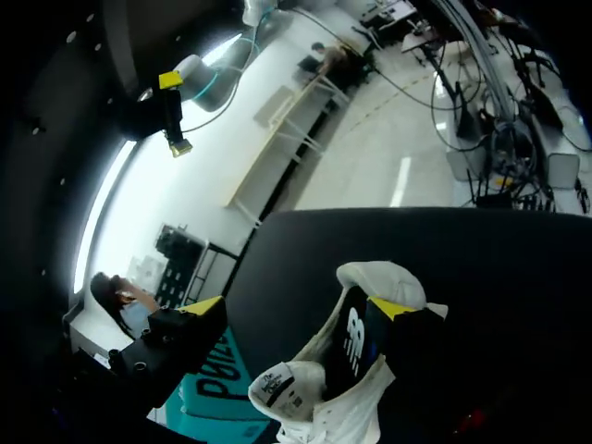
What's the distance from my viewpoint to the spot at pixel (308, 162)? 9.9ft
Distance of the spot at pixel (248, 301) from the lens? 1.7ft
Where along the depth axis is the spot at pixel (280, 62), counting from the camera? 9.7ft
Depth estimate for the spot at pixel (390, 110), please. 5.9ft
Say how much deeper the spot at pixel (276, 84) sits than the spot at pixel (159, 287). 3.2ft
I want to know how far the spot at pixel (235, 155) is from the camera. 9.1ft
